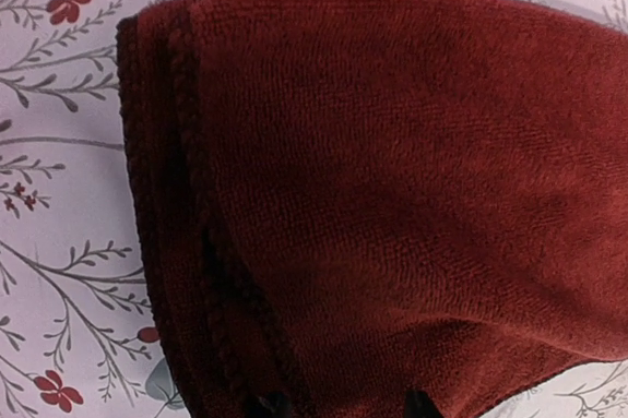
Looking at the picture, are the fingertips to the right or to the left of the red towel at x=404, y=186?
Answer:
Left.
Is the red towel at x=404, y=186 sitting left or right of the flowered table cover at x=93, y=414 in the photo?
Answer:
Right.
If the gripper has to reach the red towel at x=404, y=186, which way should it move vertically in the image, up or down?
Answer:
Up.
